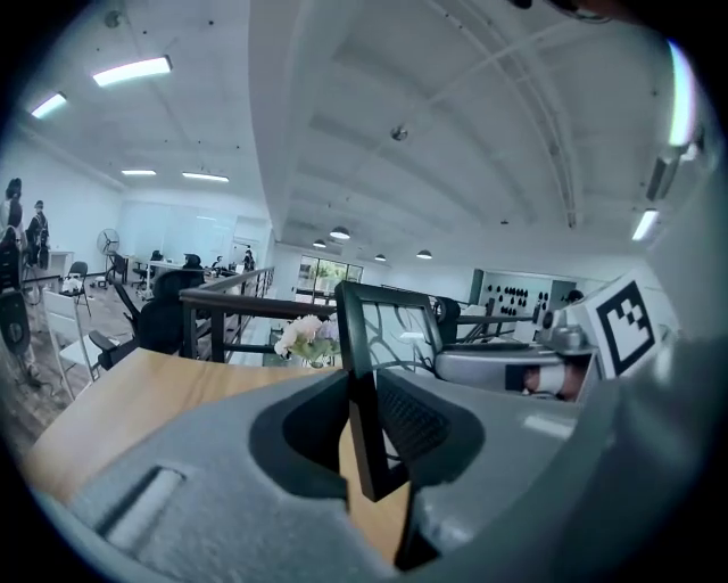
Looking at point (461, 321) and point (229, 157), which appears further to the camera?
point (229, 157)

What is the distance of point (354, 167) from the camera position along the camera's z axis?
3.462 m

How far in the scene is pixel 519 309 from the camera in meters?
5.426

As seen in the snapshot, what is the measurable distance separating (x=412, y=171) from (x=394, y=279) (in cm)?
501.3

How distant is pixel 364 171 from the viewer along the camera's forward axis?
3.548 metres

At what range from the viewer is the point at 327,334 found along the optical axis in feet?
1.597

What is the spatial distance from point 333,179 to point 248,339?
405.0cm

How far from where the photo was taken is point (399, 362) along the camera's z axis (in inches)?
5.00

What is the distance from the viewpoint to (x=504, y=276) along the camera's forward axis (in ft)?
19.452

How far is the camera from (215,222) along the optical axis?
3.626 meters

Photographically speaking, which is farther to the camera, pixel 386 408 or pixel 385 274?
pixel 385 274

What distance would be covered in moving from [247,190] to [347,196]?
2.805 metres

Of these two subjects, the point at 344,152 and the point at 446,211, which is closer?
the point at 344,152

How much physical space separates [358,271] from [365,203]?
11.424ft

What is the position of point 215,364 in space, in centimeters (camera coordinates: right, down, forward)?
(-58.8, 30.5, 51.9)

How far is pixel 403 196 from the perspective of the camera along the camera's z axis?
4342mm

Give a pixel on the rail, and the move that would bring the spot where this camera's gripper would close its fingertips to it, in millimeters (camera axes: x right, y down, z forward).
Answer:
(309,309), offset (-259, 45, 658)

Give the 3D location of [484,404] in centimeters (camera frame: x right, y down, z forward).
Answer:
(4.8, 4.7, 5.3)
